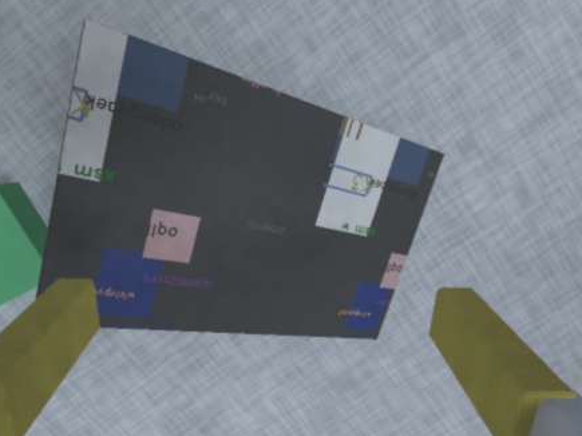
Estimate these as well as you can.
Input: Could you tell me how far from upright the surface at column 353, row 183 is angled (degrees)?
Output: 62 deg
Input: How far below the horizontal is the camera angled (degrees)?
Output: 81 deg
